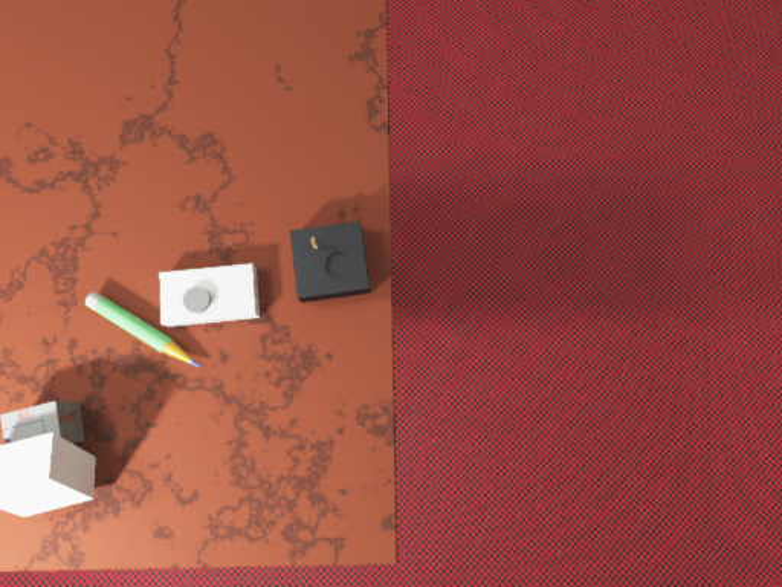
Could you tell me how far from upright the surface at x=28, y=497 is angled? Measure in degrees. 23°.
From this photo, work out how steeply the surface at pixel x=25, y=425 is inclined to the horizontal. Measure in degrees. 0°.
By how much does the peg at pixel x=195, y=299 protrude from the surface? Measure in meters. 0.007 m.
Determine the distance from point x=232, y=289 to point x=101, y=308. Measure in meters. 0.146 m.
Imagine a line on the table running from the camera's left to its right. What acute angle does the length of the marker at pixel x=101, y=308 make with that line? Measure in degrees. 31°.
